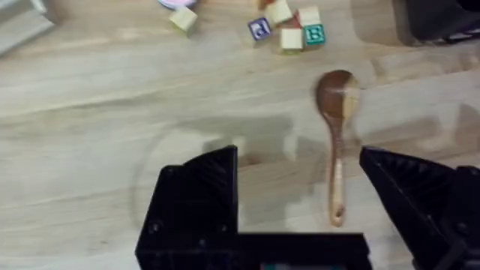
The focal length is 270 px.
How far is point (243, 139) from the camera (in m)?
0.43
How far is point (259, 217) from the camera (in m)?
0.42
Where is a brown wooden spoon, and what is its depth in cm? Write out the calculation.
Position in the image: (337, 91)
Opposite edges: (337, 70), (337, 226)
Span in pixels = 226 − 70 = 156 px
Actual span ≈ 23.8 cm
Depth = focal length × actual span ÷ span in pixels = 270 × 23.8 ÷ 156 = 41.2 cm
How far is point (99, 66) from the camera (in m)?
0.43
